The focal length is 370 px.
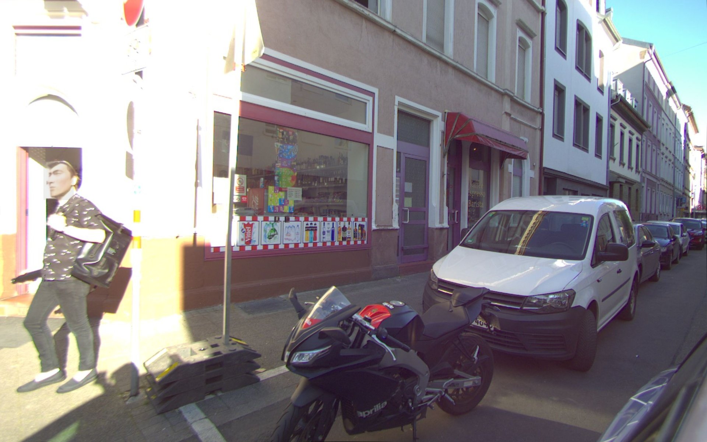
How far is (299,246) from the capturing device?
6186 mm

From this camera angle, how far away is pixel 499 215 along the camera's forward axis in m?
5.76

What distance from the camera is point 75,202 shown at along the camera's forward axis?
2940mm

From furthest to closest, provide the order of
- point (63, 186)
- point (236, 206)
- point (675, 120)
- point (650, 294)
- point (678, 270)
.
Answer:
point (675, 120), point (678, 270), point (650, 294), point (236, 206), point (63, 186)

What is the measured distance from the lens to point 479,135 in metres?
8.58

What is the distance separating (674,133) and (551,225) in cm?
4710

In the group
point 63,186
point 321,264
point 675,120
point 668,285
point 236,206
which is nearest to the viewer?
point 63,186

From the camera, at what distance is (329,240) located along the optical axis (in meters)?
6.67

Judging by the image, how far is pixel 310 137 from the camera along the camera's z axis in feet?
31.8

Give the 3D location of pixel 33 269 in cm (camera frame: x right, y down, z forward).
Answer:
(-256, 41, 296)

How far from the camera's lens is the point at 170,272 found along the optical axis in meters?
4.66

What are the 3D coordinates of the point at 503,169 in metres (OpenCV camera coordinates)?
(4.83, -1.43, 11.45)

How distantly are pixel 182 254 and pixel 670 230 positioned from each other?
49.9 feet

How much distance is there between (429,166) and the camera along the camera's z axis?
9002mm

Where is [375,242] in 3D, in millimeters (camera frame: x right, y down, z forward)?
(539, 503, 7445)

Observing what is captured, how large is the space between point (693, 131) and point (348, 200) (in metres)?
71.0

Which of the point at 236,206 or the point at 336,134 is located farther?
the point at 336,134

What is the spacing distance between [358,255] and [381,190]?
1.43 meters

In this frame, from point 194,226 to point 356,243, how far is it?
121 inches

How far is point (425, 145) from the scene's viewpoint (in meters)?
8.89

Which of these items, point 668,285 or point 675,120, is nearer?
point 668,285

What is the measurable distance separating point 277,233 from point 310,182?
10.7ft

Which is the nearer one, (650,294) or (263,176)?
(263,176)
